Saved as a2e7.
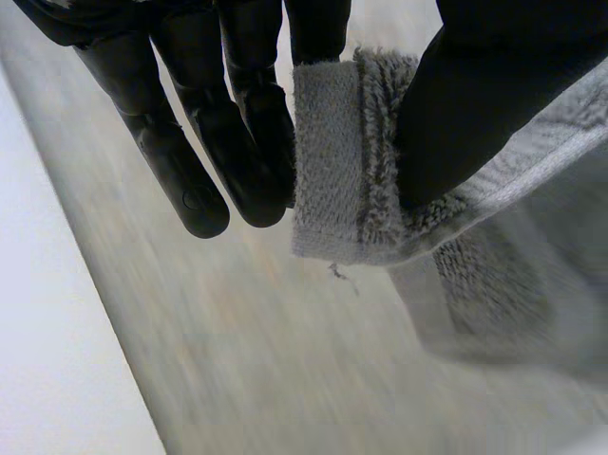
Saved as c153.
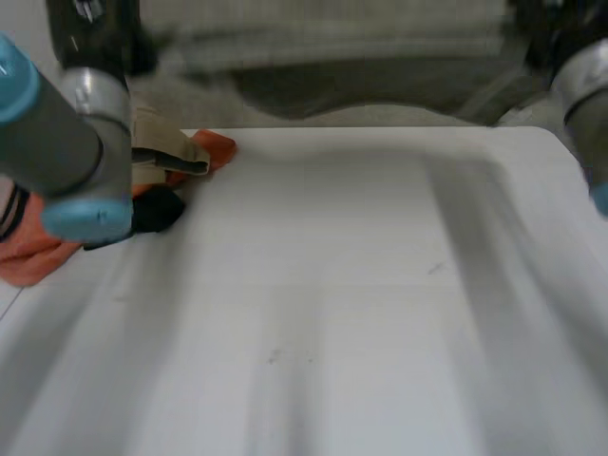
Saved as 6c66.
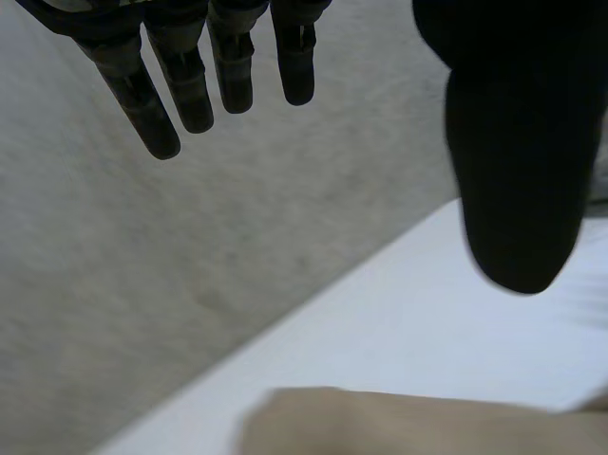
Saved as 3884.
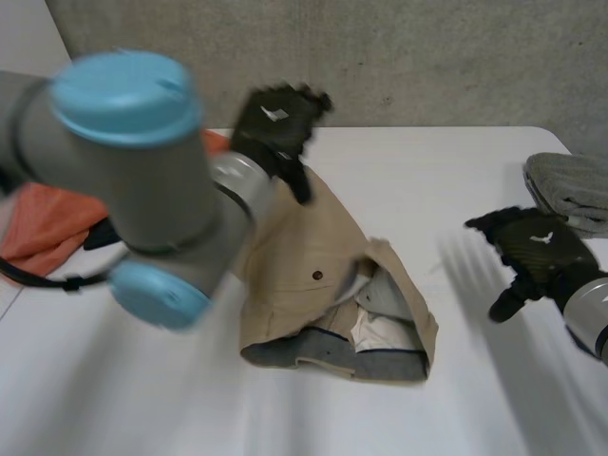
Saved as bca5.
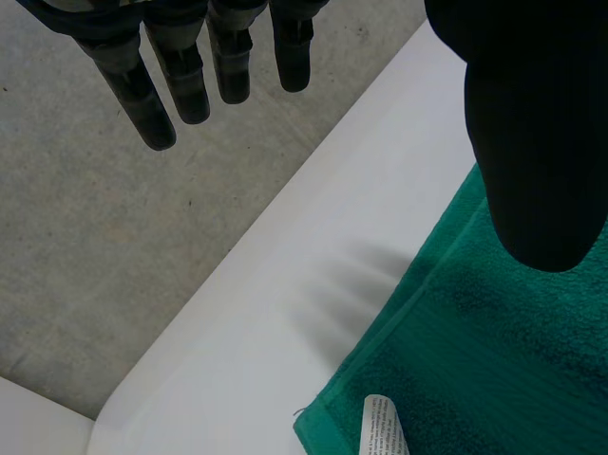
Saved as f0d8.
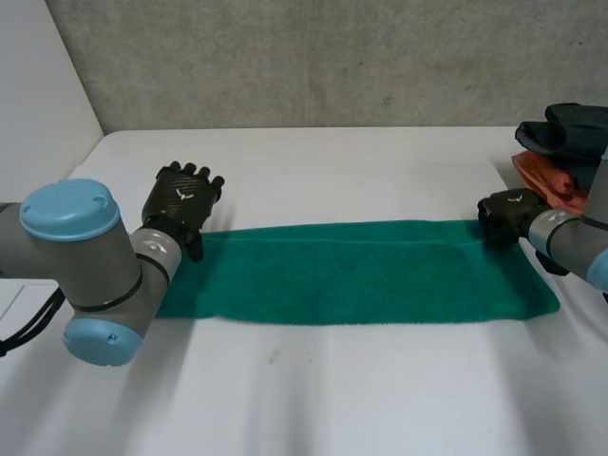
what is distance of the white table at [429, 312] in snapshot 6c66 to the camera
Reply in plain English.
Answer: About 0.486 m.
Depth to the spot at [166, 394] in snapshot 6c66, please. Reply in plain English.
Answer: 0.593 m, roughly.
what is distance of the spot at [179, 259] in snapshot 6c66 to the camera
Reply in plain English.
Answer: Roughly 0.610 m from the viewpoint.
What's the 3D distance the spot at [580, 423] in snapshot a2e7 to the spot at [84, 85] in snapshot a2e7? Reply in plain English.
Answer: About 0.943 m.
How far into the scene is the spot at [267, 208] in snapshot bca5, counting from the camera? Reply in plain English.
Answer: 0.630 m from the camera.
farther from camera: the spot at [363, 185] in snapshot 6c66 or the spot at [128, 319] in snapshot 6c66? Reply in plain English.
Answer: The spot at [363, 185] in snapshot 6c66 sits farther back.
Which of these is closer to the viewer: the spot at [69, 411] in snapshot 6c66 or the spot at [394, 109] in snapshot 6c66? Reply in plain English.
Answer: Going with the spot at [69, 411] in snapshot 6c66.
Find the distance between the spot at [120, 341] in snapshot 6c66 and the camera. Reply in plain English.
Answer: 0.564 m from the camera.
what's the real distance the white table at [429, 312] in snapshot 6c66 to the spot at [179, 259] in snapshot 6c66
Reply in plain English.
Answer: I get 0.391 m.
